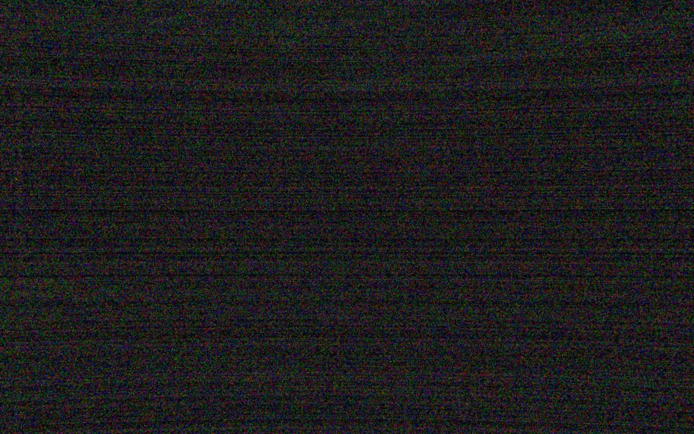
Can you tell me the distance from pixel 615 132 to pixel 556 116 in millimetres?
5778

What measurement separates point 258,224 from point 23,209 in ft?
73.6

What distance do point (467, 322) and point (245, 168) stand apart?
16.1 m

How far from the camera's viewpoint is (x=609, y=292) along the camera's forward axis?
27.1ft

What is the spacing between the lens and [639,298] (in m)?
8.13

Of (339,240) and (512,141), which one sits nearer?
(339,240)

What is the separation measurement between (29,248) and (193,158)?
10.6 m

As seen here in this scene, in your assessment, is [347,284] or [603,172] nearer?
[347,284]

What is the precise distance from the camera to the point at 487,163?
1534 centimetres

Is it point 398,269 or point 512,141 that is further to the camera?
point 512,141

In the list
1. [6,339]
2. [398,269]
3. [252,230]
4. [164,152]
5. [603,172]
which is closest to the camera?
[6,339]

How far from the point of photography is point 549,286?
860cm

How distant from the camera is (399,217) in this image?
39.0 feet

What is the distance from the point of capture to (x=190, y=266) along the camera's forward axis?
1227 centimetres

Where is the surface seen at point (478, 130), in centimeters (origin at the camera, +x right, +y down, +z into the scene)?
(442, -281, 1844)

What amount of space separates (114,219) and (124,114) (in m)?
8.92

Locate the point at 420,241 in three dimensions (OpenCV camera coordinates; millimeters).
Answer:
(1457, 459, 10700)

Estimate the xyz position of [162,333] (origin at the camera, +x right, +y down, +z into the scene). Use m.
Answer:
(-2.77, 1.68, 7.84)

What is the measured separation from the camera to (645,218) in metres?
9.98

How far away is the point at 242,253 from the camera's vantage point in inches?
481

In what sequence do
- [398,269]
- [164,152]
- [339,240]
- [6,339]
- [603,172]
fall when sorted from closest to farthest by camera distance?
[6,339], [398,269], [339,240], [603,172], [164,152]

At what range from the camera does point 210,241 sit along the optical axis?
13082 millimetres

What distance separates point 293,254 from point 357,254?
84.1 inches
